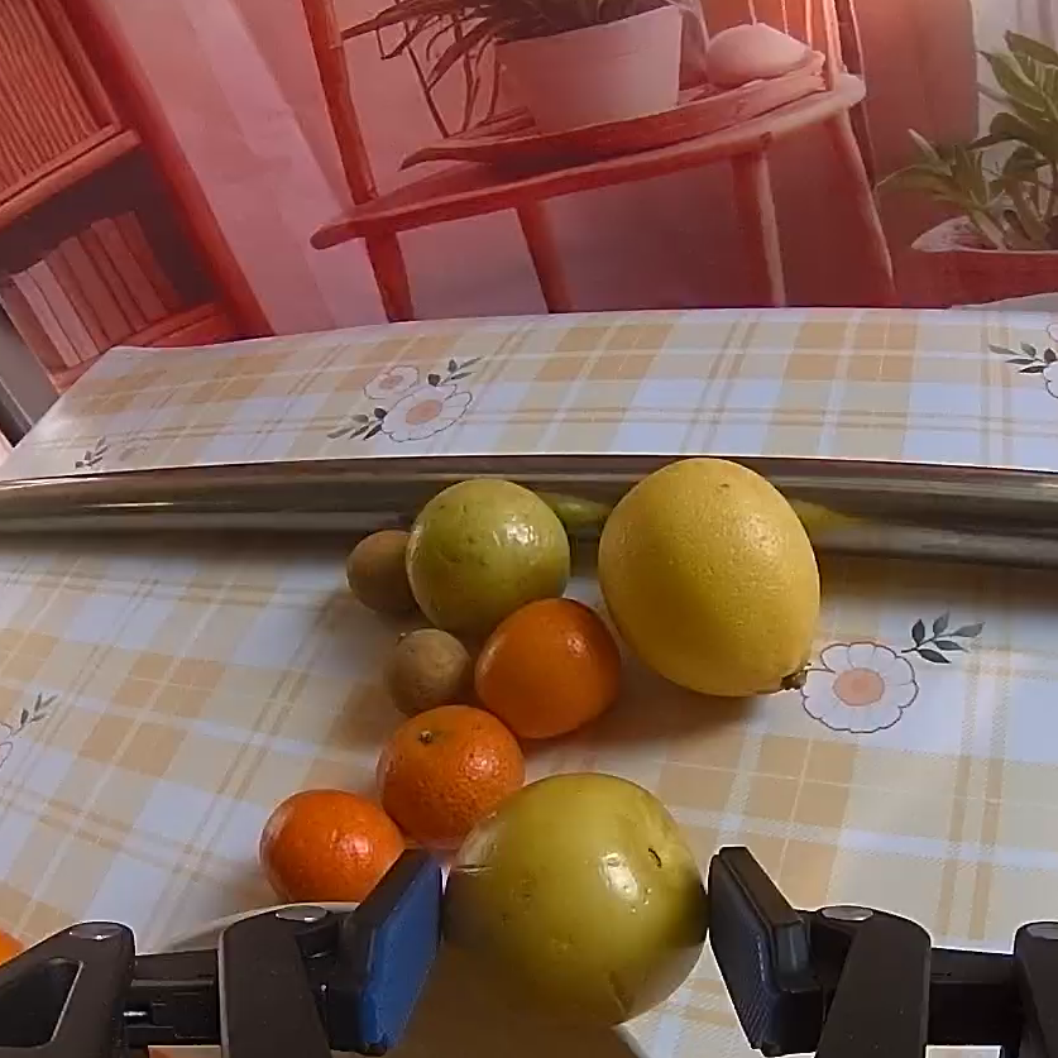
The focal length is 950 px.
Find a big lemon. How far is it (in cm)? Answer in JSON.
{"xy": [705, 563], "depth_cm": 21.9}
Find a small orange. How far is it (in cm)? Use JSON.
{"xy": [551, 660], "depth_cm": 24.0}
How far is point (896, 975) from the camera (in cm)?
8.2
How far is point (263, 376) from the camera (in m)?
0.463
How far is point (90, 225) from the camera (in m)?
0.618
